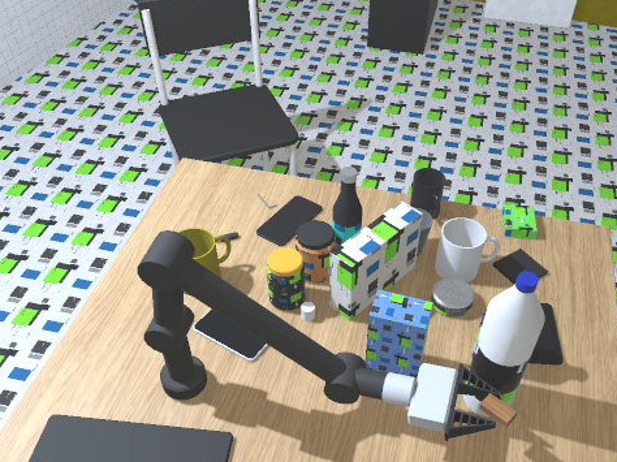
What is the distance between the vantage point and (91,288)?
2.454 m

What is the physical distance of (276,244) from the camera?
55.23 inches

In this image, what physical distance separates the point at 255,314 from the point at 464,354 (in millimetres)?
447

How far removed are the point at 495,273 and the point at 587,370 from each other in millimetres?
283

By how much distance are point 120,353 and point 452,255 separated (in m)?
0.671

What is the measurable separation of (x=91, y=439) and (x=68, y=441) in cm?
3.7

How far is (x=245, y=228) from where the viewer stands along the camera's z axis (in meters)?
1.448

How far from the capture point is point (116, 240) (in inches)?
104.30

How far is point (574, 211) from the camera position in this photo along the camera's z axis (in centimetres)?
274.2

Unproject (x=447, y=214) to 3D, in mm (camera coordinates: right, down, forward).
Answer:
(325, -39, 1475)

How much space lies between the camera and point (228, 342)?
3.932ft

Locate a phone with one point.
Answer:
(229,336)

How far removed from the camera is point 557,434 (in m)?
1.045

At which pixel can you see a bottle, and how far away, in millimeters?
[507, 340], 930 millimeters

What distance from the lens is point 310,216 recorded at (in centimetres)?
146.2

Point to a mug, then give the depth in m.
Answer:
[458,257], 1.260 m

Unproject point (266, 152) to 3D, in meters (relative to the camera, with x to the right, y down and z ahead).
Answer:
(-0.182, -0.338, 2.842)
